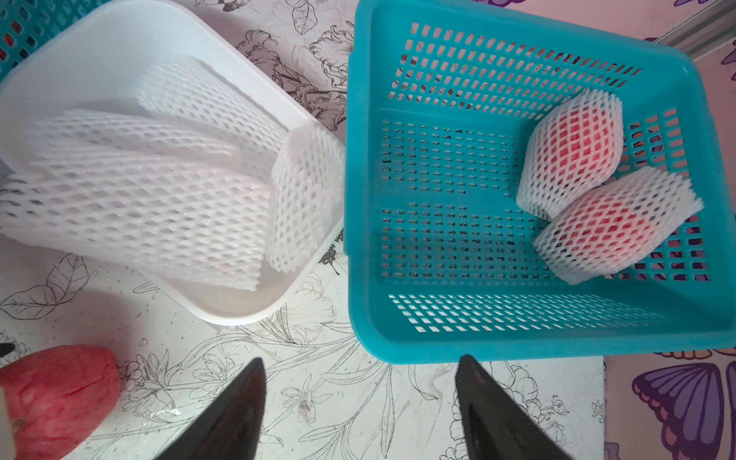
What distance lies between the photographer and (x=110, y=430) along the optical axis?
0.702ft

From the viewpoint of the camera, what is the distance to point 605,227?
0.831 feet

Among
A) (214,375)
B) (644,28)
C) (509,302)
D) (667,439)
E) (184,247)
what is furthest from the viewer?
(644,28)

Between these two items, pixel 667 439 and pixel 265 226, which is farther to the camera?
pixel 667 439

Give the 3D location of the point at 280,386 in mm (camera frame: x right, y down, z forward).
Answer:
(-76, 140, 241)

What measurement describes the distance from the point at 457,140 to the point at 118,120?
32.5 cm

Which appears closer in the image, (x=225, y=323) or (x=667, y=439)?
(x=225, y=323)

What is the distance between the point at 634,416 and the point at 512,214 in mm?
277

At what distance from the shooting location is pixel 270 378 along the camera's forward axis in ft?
0.790

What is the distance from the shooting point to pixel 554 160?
10.70 inches

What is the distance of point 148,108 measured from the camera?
22.5 cm

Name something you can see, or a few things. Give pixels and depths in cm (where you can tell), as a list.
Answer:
- tub [119, 40]: 20.9 cm
- white foam mesh sleeves [151, 199]

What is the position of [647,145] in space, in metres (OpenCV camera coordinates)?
(0.314, -0.082, 0.283)

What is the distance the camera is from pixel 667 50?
0.253 meters

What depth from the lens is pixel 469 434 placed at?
0.087 metres

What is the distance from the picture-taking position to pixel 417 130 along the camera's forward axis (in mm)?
306

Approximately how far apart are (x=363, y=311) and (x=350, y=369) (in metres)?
0.125

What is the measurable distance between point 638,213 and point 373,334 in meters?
0.276
